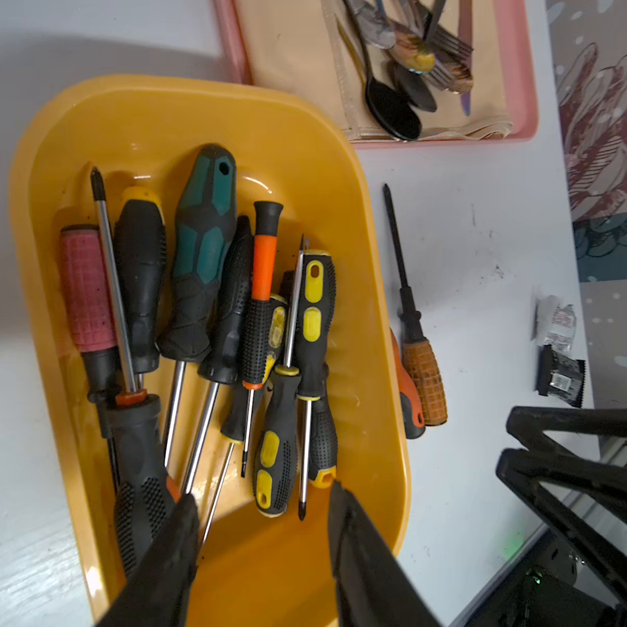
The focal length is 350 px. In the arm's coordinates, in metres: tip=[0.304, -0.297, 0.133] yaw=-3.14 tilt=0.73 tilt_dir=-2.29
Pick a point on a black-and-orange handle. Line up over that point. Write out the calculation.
Black-and-orange handle: pixel (137, 461)
Going straight down, the gripper lands at: (163, 419)
Error right in the picture ≈ -0.018 m
Error up in the picture ≈ -0.011 m
Picture right, in the arm's axes = (cos(yaw), sin(yaw)) = (cos(-3.14), sin(-3.14)) = (-1.000, -0.002)
Picture up, in the arm's axes = (-sin(yaw), cos(yaw)) = (0.002, -1.000)
Move = error right × picture right + error up × picture up = -0.018 × (-1.000, -0.002) + (-0.011) × (0.002, -1.000) = (0.018, 0.011) m
New position = tip + move = (0.304, -0.297) + (0.018, 0.011) = (0.322, -0.286) m
Length of the move = √(0.018² + 0.011²) = 0.021 m
Lined up already (within 0.02 m)? 0.021 ≥ 0.02, so no
